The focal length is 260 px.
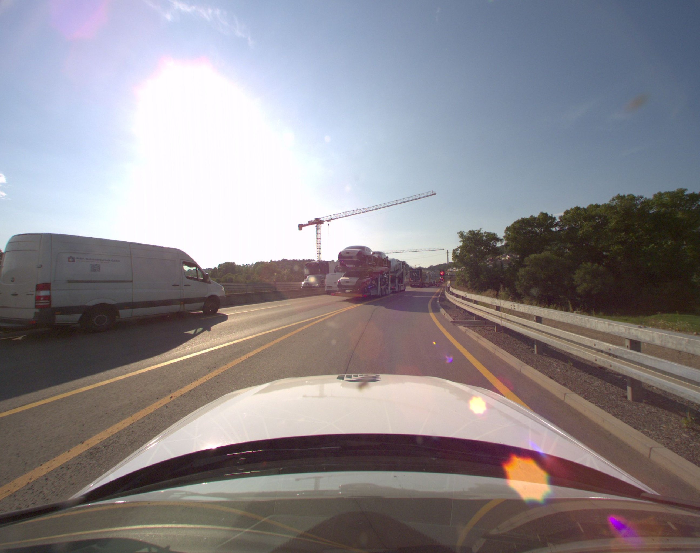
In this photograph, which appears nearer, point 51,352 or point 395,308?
point 51,352

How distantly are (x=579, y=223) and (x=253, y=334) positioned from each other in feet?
330

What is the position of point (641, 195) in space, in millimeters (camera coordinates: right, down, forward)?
(74309, -20351, 67867)

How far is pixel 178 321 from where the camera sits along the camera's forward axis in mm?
9078

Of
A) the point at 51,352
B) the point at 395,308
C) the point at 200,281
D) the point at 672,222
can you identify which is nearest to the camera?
the point at 51,352

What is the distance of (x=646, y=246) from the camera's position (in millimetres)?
63103

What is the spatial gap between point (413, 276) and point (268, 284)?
32907 mm

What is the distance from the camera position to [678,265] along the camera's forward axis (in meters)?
62.4

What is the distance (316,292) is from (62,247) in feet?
60.3

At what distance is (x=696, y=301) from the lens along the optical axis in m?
57.6

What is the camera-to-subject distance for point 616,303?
74229 mm

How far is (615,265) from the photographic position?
248 feet

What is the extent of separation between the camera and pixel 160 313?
865 centimetres

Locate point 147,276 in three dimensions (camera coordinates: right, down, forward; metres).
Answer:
(-6.57, 0.04, 8.30)

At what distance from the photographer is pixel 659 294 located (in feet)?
202

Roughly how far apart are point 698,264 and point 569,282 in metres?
26.2

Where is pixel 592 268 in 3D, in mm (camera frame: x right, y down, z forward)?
(61607, -1749, 67985)

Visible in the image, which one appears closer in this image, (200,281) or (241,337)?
(241,337)

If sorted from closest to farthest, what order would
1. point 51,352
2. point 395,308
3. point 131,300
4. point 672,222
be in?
point 51,352
point 131,300
point 395,308
point 672,222

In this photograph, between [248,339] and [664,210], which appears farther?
[664,210]

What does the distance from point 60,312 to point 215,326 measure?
3.38 m

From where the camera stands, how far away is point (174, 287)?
29.8 feet

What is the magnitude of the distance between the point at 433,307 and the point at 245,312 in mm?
8940
